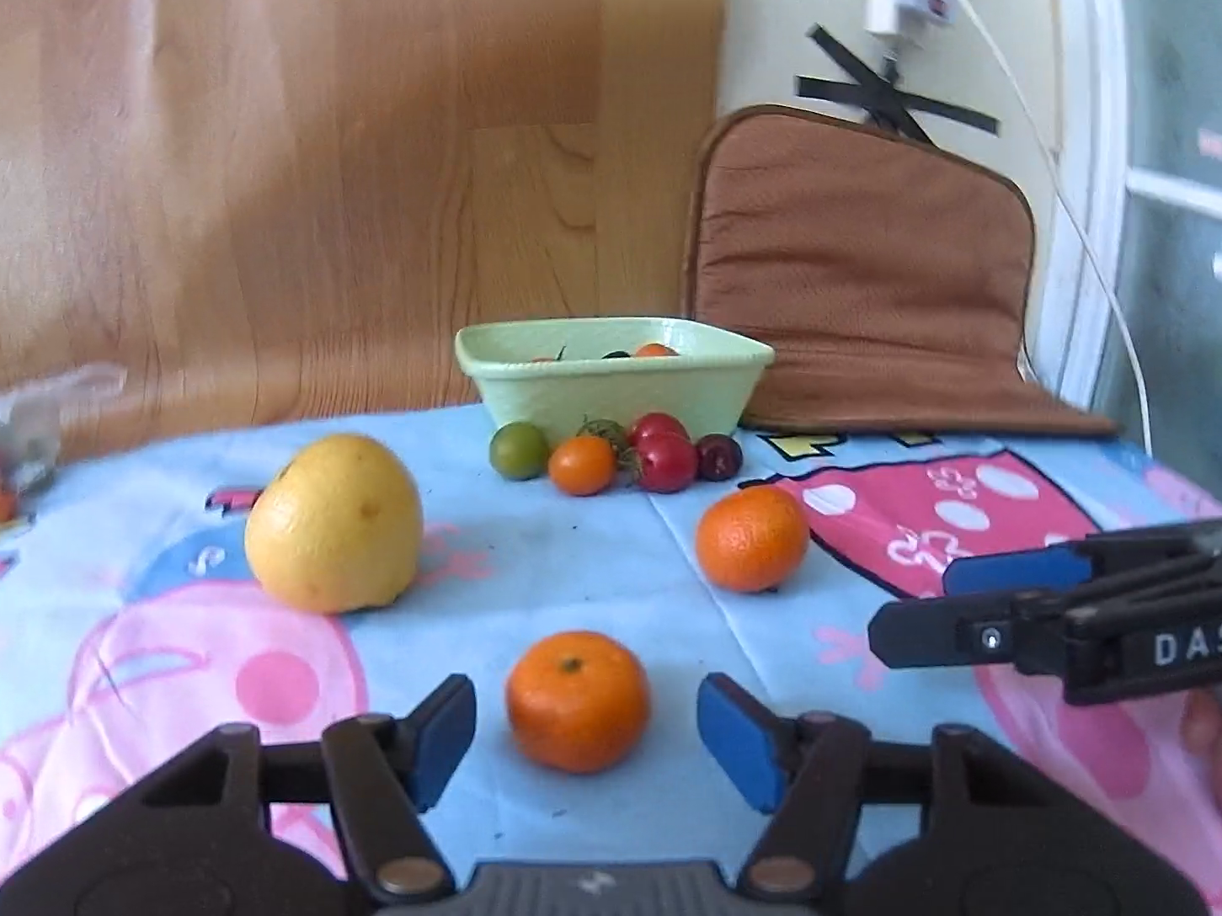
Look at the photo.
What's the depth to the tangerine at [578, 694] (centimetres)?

14.6 centimetres.

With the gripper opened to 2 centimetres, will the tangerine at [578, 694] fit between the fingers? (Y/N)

N.

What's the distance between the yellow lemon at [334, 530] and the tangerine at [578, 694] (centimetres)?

9.1 centimetres.

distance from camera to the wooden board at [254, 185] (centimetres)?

33.9 centimetres.

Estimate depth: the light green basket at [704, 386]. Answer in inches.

12.5 inches.

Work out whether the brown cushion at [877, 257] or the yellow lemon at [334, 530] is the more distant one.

The brown cushion.

